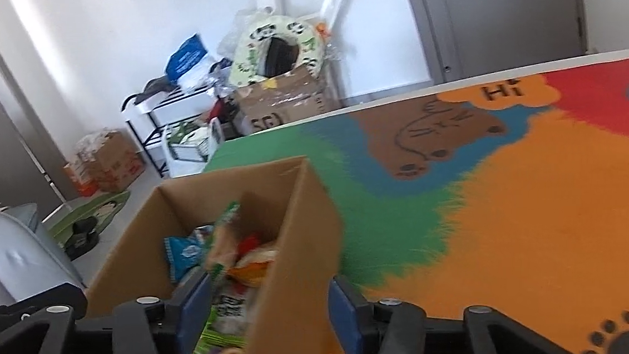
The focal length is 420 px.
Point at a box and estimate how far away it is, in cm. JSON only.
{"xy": [294, 96], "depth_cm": 179.4}
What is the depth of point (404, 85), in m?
1.968
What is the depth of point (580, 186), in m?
0.301
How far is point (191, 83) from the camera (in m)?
2.073
